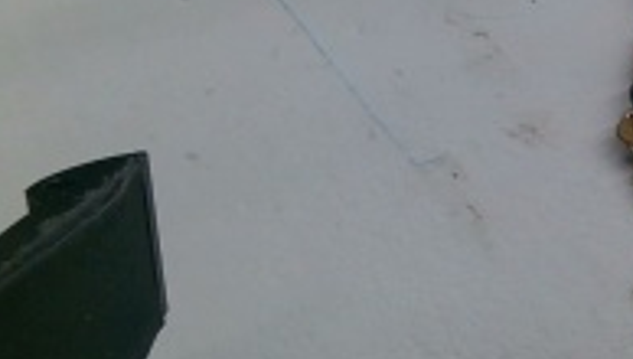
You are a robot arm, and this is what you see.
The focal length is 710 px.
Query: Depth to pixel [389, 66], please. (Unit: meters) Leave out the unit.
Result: 0.262
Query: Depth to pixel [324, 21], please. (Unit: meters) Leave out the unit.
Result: 0.282
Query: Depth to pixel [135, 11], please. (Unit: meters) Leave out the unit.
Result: 0.290
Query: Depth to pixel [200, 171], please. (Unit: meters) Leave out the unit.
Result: 0.233
